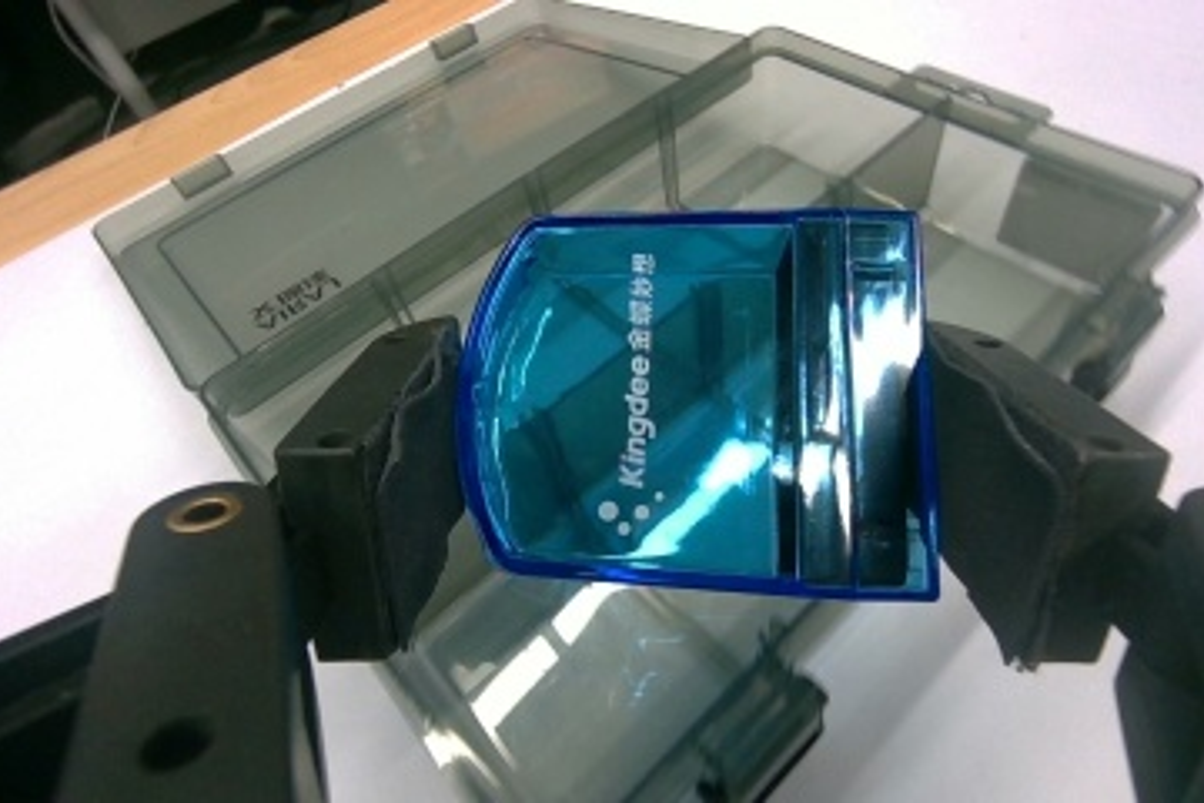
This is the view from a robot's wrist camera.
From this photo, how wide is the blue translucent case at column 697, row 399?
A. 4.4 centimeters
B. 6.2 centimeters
B
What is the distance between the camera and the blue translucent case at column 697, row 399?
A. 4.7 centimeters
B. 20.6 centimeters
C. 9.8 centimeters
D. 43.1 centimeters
C
